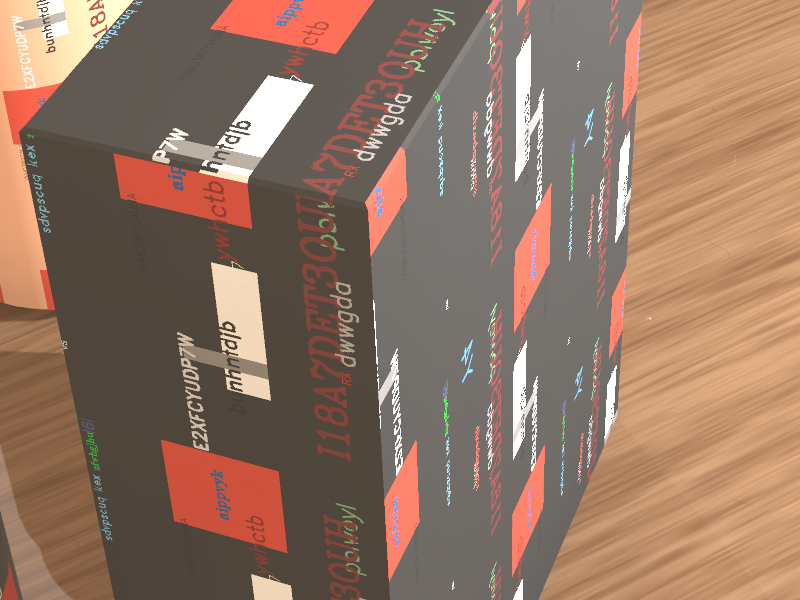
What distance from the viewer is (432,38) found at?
0.338 m

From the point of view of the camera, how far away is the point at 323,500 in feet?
1.170

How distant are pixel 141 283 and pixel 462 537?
110mm

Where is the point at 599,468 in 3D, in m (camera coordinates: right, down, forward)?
(0.056, 0.047, 0.542)

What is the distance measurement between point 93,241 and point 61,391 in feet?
0.805

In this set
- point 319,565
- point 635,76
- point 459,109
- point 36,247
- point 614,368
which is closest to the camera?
point 459,109

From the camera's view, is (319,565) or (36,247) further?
(36,247)

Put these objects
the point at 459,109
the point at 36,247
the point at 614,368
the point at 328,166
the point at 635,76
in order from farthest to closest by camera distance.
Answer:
the point at 36,247 > the point at 614,368 > the point at 635,76 > the point at 459,109 > the point at 328,166

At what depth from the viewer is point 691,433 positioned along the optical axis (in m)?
0.551

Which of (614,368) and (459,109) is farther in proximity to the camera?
(614,368)

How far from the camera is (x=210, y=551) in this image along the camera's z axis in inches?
14.98

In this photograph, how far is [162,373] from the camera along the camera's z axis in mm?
350

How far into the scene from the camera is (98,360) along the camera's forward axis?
35.5 cm

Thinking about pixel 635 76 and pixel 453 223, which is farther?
pixel 635 76

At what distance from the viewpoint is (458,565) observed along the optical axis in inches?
16.33

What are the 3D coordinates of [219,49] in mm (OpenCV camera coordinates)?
(-31, -44, 338)

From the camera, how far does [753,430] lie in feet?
1.808

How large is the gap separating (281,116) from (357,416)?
0.179ft

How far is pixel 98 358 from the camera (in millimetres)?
354

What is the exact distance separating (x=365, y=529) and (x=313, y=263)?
0.064m

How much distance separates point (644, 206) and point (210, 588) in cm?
28.0

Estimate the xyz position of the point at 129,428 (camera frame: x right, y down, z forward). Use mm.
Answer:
(-51, 24, 365)
